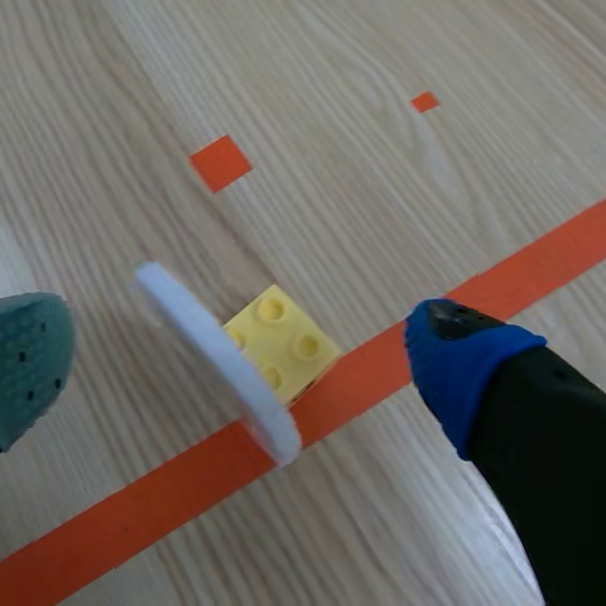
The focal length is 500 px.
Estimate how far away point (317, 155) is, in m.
0.201
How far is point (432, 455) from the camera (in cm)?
16.6
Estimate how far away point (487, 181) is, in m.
0.198
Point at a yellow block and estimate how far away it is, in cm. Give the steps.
Location: (272, 331)
Edges: (248, 307), (313, 379)
Apparent size = √((313 - 248)² + (379 - 307)²) = 97 px
Physical size ≈ 3.1 cm
Distance = focal length × physical size / apparent size = 500 × 3.1 / 97 = 16.0 cm
